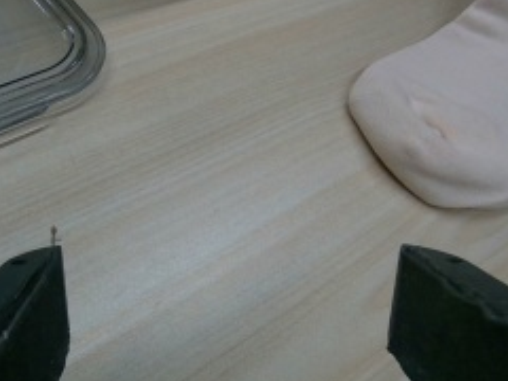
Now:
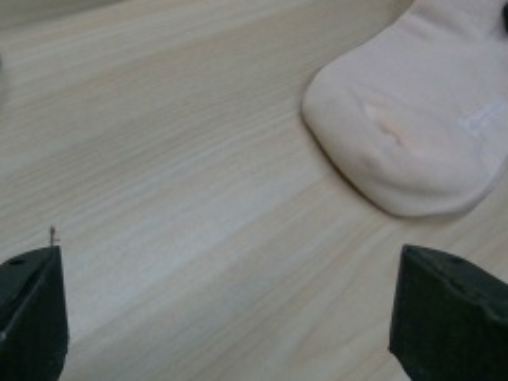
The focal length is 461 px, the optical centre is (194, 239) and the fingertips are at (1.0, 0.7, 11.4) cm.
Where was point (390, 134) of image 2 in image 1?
[435, 128]
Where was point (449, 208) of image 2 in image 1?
[491, 202]
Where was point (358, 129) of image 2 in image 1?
[402, 122]
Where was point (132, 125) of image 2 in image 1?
[217, 102]
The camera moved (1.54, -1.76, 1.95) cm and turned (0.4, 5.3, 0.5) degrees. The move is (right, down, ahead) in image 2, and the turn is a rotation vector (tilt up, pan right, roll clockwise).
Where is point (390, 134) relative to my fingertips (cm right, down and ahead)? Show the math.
Same point in image 1: (435, 128)
Lens distortion: small
Without the rotation = (435, 128) rotated by (-0.4, -5.3, -0.5) degrees = (382, 134)
Parallax in x = 382 − 390 = -8 px, too small to triangulate
Estimated depth ≈ 19.7 cm
Right of the camera = (x − centre x) × depth ÷ focal length = (390 − 194) × 19.7 ÷ 461 = 8.4 cm
Down from the camera = (y − centre y) × depth ÷ focal length = (134 − 239) × 19.7 ÷ 461 = -4.5 cm
Offset = (right, down, depth) − fingertips = (8.4, -4.5, 19.7) − (1.0, 0.7, 11.4) = (7.4, -5.2, 8.3) cm
Between the fingers? no
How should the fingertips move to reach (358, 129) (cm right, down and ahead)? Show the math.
Same point in image 1: (402, 122)
Lens distortion: small
Without the rotation = (402, 122) rotated by (-0.4, -5.3, -0.5) degrees = (351, 128)
Parallax in x = 351 − 358 = -7 px, too small to triangulate
Estimated depth ≈ 19.3 cm
Right of the camera = (x − centre x) × depth ÷ focal length = (358 − 194) × 19.3 ÷ 461 = 6.9 cm
Down from the camera = (y − centre y) × depth ÷ focal length = (129 − 239) × 19.3 ÷ 461 = -4.6 cm
Offset = (right, down, depth) − fingertips = (6.9, -4.6, 19.3) − (1.0, 0.7, 11.4) = (5.9, -5.3, 7.9) cm
Between the fingers? no
